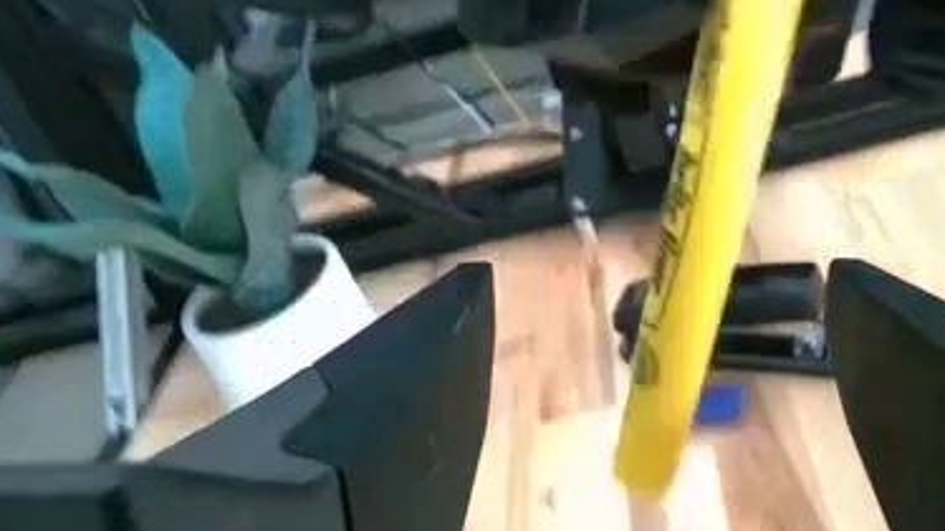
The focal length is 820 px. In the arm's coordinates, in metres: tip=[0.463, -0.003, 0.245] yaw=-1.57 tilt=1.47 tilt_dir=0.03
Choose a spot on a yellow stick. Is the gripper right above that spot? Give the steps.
Yellow stick: pixel (744, 54)
Spot straight below the gripper: (674, 292)
Offset right in the picture ≈ 0.015 m
Offset up in the picture ≈ 0.000 m
Picture right, in the arm's axes = (cos(yaw), sin(yaw)) = (cos(-1.57), sin(-1.57)) = (0.001, -1.000)
Picture up, in the arm's axes = (-sin(yaw), cos(yaw)) = (1.000, 0.001)
Move = offset right * picture right + offset up * picture up = 0.015 * (0.001, -1.000) + 0.000 * (1.000, 0.001) = (0.000, -0.015) m
Target = tip + move = (0.463, -0.003) + (0.000, -0.015) = (0.463, -0.018) m
Distance to move = sqrt(0.000^2 + (-0.015)^2) = 0.015 m
Lined up (within 0.02 m)? 0.015 < 0.02, so yes
